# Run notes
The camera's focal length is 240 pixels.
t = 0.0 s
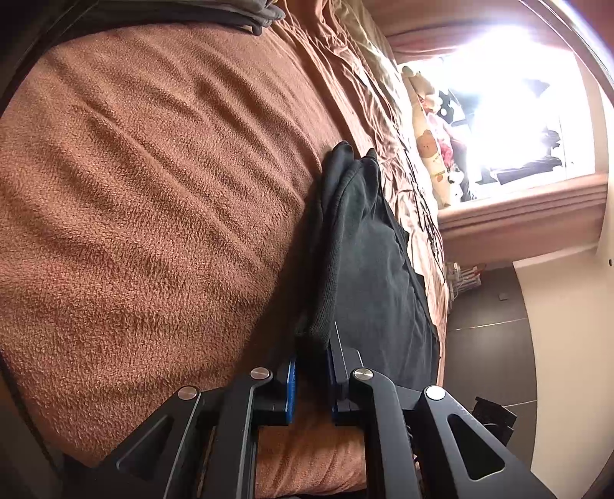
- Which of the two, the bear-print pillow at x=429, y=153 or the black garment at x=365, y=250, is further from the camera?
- The bear-print pillow
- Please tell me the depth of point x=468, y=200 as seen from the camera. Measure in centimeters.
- 171.6 centimeters
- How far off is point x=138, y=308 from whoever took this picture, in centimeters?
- 7.3 centimeters
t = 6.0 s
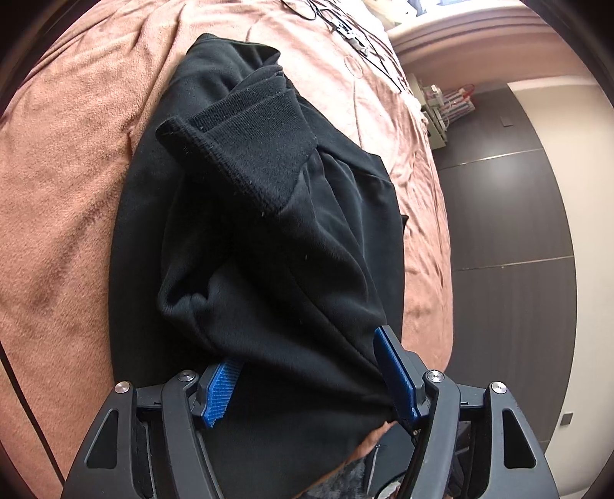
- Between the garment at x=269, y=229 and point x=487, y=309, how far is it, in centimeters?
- 138.2 centimeters
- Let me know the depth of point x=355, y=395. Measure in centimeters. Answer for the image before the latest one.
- 7.2 centimeters
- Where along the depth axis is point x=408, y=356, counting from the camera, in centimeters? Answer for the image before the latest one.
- 31.0 centimeters
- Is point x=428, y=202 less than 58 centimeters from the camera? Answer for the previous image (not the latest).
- No
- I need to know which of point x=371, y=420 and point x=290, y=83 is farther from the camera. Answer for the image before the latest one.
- Point x=290, y=83
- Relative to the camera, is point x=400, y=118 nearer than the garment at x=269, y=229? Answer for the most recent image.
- No
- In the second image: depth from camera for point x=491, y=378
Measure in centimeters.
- 90.5 centimeters
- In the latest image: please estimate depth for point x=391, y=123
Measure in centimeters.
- 38.8 centimeters
